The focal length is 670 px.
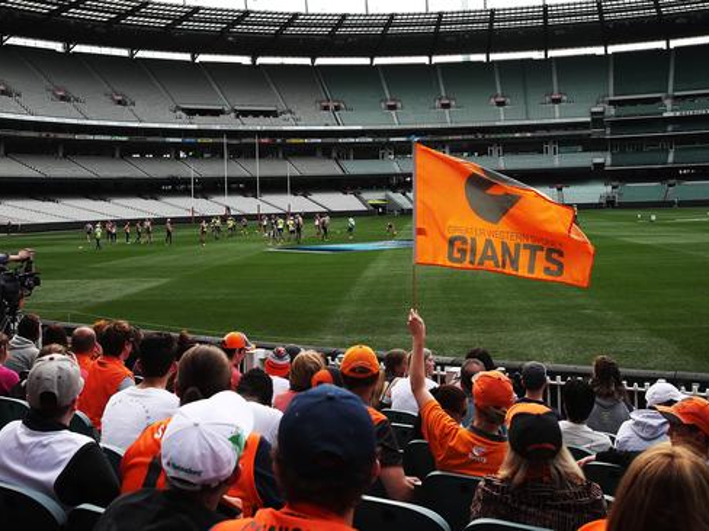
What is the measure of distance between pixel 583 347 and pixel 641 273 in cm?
1162

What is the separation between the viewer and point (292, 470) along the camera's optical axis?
2.25 m

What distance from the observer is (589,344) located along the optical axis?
530 inches

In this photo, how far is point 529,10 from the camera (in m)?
78.2

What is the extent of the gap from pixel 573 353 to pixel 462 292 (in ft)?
29.1

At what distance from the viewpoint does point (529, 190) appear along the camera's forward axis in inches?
268

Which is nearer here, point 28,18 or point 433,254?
point 433,254

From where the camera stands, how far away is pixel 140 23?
75.6 meters

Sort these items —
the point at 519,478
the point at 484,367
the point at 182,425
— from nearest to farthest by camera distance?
the point at 182,425, the point at 519,478, the point at 484,367

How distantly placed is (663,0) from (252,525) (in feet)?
275

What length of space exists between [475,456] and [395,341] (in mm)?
10163

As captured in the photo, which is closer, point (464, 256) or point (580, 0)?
point (464, 256)

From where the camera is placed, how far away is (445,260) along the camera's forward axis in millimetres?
6768

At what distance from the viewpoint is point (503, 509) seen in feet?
11.1

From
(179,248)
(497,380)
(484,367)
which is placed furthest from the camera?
(179,248)

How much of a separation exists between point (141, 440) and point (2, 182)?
255ft

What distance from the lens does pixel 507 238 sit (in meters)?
6.79

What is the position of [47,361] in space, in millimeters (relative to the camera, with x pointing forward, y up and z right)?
(4184, -593, -1884)

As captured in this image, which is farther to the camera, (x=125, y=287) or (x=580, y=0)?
(x=580, y=0)

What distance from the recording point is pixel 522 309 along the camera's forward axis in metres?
17.8

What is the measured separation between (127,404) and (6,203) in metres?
71.7

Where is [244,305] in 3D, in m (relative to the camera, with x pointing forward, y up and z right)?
(19.64, -1.16, -3.18)

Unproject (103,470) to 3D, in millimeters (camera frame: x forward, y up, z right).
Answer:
(3767, -1139, -1387)
